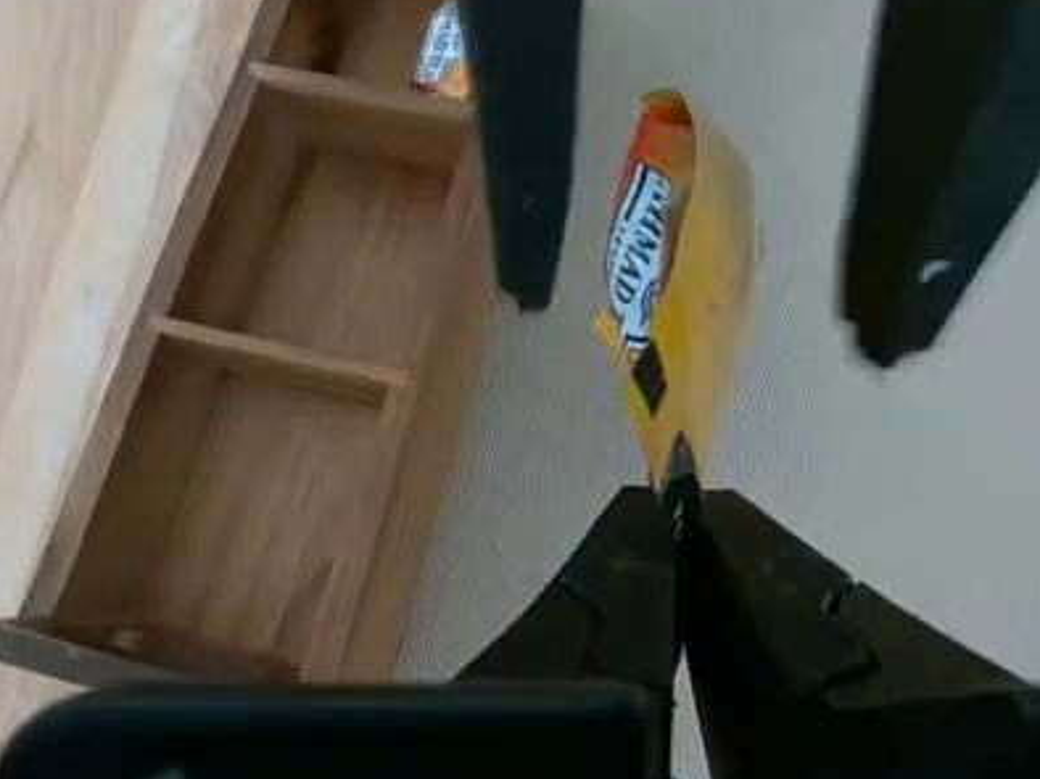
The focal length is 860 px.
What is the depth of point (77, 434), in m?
0.26
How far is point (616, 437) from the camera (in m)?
0.25
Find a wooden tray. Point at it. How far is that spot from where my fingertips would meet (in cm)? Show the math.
Where the fingertips would meet: pixel (674, 507), depth ≈ 10.9 cm
Wooden tray: pixel (230, 563), depth ≈ 24.1 cm
Ahead = object depth - fingertip depth = 24.1 - 10.9 = 13.2 cm
Right of the fingertips ≈ -11.3 cm
Down from the fingertips ≈ 3.9 cm
Distance = sqrt(ahead^2 + right^2 + down^2) = sqrt(13.2^2 + (-11.3)^2 + 3.9^2) = 17.8 cm
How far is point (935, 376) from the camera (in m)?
0.25
